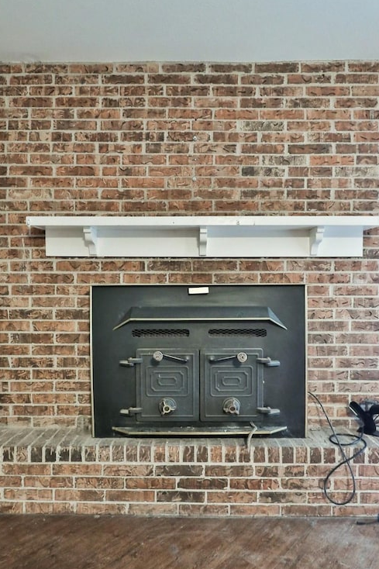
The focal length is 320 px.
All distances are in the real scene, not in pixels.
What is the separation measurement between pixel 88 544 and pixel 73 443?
445mm

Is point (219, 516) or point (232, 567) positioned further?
point (219, 516)

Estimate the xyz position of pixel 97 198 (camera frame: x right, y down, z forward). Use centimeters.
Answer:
(-52, -49, 189)

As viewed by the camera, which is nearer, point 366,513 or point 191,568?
point 191,568

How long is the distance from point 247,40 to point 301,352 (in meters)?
1.66

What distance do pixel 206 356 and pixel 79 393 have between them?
0.75 meters

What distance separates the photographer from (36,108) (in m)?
1.92

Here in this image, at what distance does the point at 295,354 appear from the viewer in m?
1.75

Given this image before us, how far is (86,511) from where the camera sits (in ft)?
5.36

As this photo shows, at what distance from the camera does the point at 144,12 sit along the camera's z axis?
60.5 inches

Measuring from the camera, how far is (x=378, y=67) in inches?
71.0

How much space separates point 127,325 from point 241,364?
664 mm

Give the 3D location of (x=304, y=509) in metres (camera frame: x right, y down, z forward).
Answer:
(0.58, 1.14, 1.56)

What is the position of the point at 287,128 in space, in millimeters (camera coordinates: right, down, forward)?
(562, -882, 1834)

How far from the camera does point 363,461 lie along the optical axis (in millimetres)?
1557

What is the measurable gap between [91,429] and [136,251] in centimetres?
103

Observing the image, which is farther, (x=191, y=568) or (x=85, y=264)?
(x=85, y=264)

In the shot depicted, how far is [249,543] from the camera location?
140 cm

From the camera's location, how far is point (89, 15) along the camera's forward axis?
1570 millimetres

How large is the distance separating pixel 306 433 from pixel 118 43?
2.30 m

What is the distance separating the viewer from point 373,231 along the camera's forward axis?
179 cm
